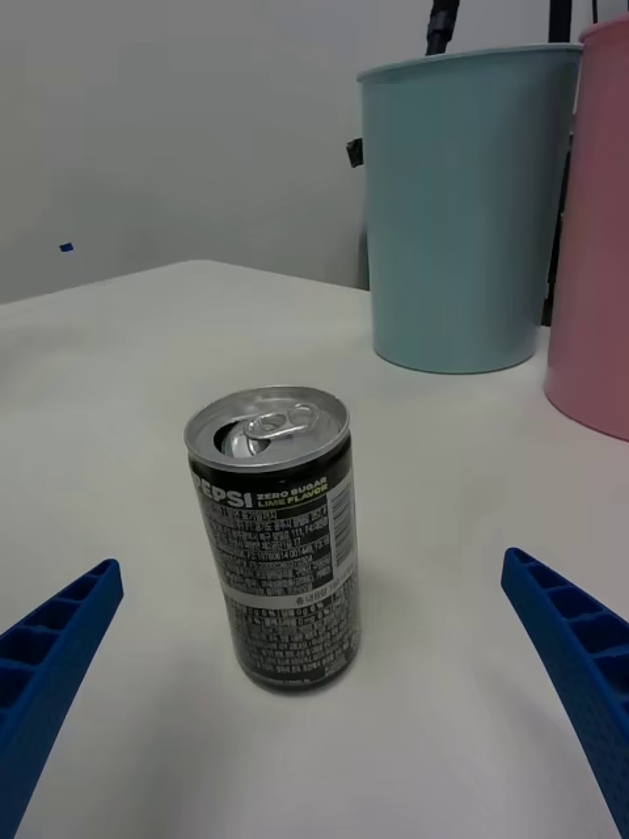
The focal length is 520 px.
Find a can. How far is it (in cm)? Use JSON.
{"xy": [278, 538], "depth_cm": 15.2}
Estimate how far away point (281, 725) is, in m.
0.180
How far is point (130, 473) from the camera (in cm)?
33.4
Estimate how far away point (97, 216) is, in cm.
130.4
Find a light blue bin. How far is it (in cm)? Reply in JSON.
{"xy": [465, 210], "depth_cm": 36.2}
